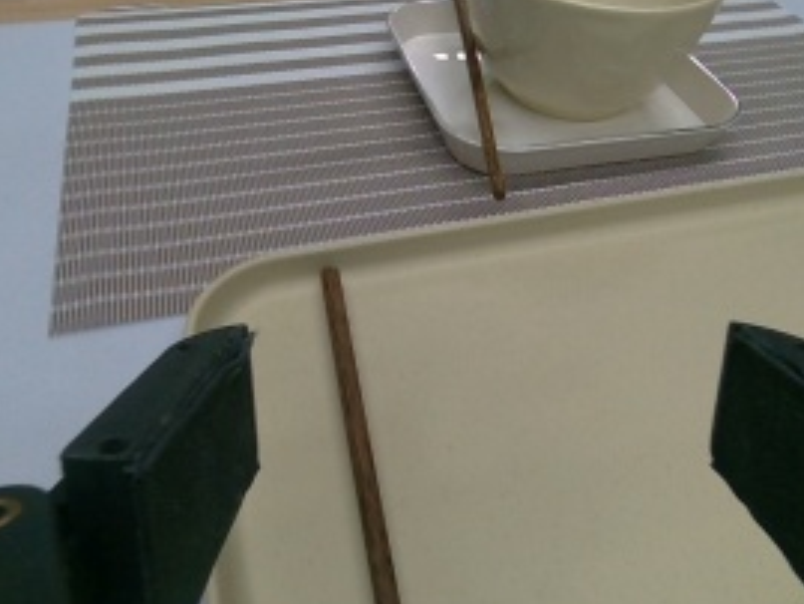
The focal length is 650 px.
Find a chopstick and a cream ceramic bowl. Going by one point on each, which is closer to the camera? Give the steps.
Chopstick: at (387, 599), depth ≈ 16.2 cm
Cream ceramic bowl: at (584, 31), depth ≈ 26.2 cm
Compare the depths: 16.2 < 26.2
Closer: chopstick
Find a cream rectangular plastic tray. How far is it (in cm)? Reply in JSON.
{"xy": [593, 572], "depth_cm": 17.3}
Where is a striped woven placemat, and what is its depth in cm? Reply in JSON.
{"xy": [255, 139], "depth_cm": 29.9}
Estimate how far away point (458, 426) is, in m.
0.200
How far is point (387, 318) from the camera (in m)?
0.228
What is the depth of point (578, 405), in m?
0.208
